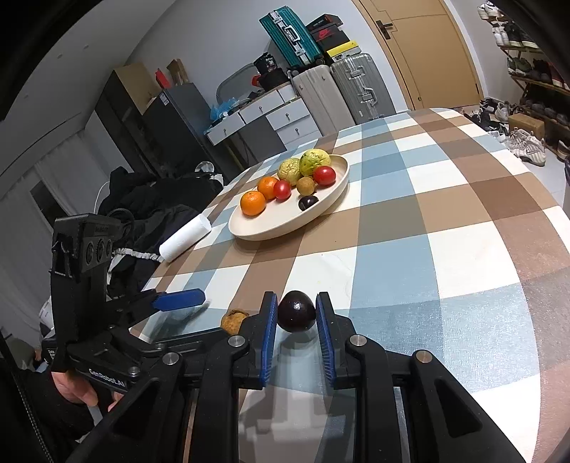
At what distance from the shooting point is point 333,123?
1863 millimetres

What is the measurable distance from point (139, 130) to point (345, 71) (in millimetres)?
2599

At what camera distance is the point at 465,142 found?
0.238 m

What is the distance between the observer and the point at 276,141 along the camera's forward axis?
94.20 inches

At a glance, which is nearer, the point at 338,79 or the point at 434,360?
the point at 434,360

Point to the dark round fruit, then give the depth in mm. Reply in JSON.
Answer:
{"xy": [296, 313], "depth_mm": 126}

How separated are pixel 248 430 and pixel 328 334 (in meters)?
0.110

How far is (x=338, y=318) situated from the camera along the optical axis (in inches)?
3.80

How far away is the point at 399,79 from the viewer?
1.709m

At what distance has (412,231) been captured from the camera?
182 millimetres

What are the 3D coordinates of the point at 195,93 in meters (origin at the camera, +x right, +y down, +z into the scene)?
(-1.255, -1.926, 2.044)

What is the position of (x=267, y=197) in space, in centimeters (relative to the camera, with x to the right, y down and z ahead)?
(-5.1, -8.9, 38.2)

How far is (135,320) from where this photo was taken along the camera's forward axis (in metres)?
0.156

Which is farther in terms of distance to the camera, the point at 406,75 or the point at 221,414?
the point at 406,75

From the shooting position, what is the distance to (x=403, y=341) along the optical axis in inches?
4.74

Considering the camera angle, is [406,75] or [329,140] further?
[406,75]

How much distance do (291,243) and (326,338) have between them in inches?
7.31

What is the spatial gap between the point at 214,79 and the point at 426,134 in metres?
2.830
